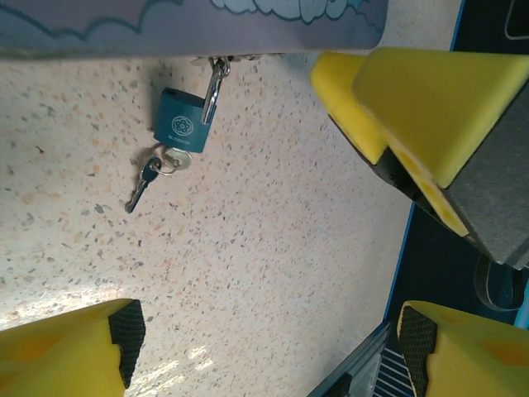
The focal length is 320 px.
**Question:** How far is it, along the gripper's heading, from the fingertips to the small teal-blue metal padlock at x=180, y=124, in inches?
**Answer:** ~3 inches

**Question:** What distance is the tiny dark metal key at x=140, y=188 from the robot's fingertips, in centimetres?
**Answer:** ~10 centimetres

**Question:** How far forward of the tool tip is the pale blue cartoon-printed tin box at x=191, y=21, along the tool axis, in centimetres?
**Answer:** ~2 centimetres

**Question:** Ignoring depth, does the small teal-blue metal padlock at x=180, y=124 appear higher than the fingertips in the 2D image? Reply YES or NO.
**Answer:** YES

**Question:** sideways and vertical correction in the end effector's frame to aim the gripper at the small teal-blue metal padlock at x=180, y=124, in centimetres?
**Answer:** 4 centimetres left and 4 centimetres up

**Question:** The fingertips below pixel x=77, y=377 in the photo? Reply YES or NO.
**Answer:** NO

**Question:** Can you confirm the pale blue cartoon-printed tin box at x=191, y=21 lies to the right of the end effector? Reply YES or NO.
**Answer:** NO

